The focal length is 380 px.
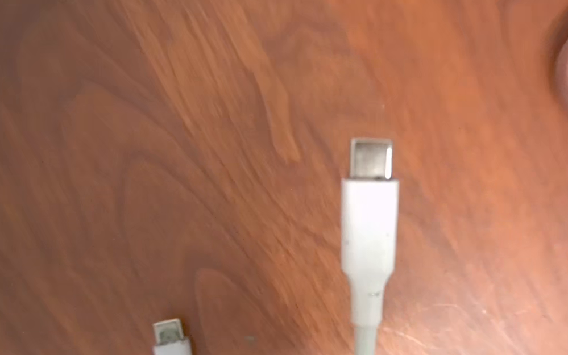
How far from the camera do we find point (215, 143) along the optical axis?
0.133m

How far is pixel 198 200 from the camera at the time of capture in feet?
0.436

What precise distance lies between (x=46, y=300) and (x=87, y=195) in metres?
0.035

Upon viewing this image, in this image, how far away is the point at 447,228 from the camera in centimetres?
12.2

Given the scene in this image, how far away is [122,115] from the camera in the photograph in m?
0.137

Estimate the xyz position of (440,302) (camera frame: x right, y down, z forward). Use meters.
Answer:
(0.054, 0.041, 0.121)

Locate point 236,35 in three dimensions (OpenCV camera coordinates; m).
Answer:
(-0.013, -0.040, 0.133)

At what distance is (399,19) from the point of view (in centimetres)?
12.7

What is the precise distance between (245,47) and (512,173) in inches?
3.77

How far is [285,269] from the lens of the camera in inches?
5.06

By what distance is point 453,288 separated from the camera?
0.121 m

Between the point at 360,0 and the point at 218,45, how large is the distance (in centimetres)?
4.7

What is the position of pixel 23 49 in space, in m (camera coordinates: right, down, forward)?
(-0.076, -0.034, 0.141)

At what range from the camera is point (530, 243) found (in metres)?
0.118

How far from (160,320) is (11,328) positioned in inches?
1.87

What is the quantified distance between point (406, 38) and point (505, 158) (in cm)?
5.0

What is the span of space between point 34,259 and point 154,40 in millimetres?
76

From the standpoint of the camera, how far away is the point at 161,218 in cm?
13.4
